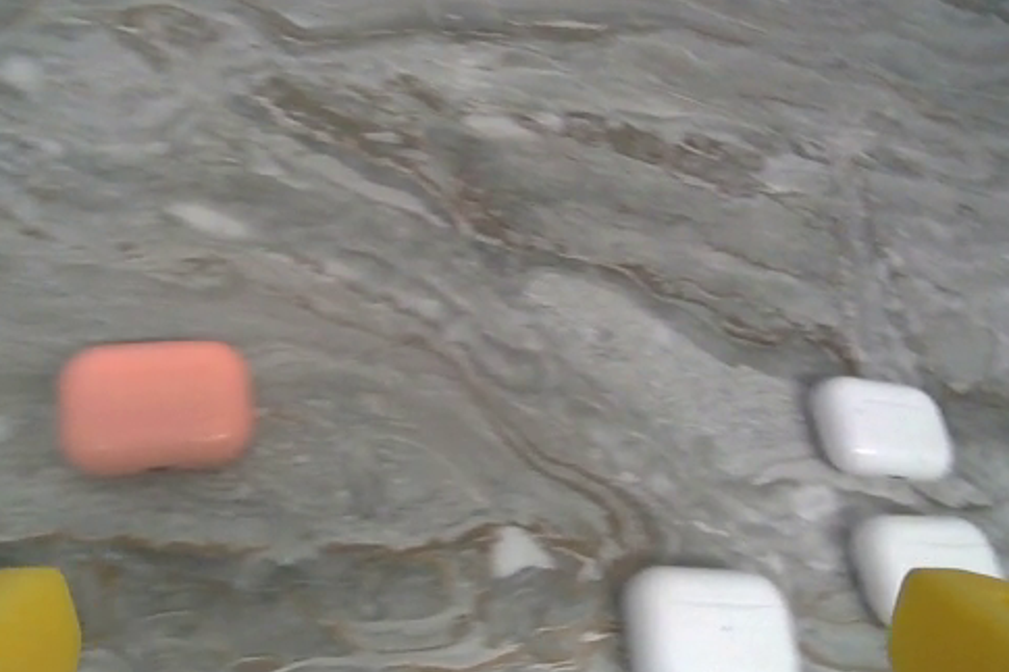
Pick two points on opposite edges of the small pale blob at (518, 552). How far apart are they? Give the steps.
Actual span ~ 2.1 cm
Opposite edges: (489, 552), (548, 552)
Span in pixels = 548 - 489 = 59 px
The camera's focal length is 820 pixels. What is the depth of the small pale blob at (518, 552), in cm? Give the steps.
Distance from the camera = focal length * actual span / span in pixels = 820 * 2.1 / 59 = 29.2 cm
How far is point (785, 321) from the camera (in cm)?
39.0
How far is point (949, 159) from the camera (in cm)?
52.0
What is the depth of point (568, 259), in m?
0.38
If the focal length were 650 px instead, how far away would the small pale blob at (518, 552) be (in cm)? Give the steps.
Distance from the camera = focal length * actual span / span in pixels = 650 * 2.1 / 59 = 23.1 cm
